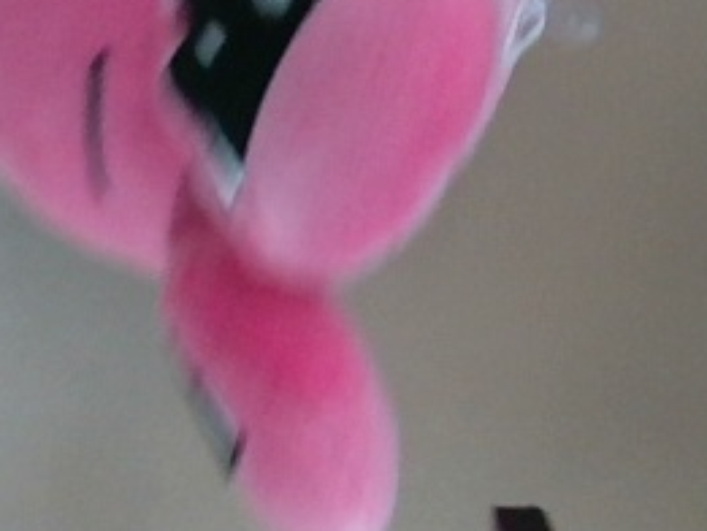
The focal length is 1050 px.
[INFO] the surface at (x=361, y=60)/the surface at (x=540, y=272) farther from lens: the surface at (x=540, y=272)
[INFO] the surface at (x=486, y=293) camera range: 48.1 centimeters
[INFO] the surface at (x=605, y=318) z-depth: 51.6 centimeters
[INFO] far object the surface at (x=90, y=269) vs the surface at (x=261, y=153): the surface at (x=90, y=269)
